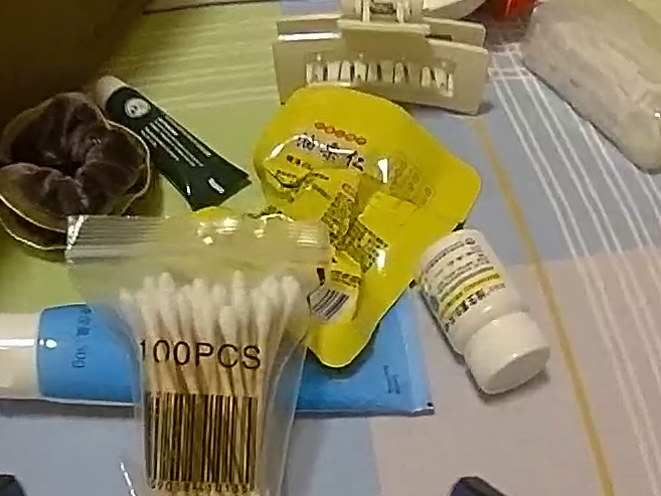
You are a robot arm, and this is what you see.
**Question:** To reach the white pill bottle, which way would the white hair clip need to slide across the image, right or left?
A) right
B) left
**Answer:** A)

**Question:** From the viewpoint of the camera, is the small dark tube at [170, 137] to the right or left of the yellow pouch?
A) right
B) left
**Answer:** B)

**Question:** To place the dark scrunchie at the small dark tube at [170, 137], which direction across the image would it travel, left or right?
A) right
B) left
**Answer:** A)

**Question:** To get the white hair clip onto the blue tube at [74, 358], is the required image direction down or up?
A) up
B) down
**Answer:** B)

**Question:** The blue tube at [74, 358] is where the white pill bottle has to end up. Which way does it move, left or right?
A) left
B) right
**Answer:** A)

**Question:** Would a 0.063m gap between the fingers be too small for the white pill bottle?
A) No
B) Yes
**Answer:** A)

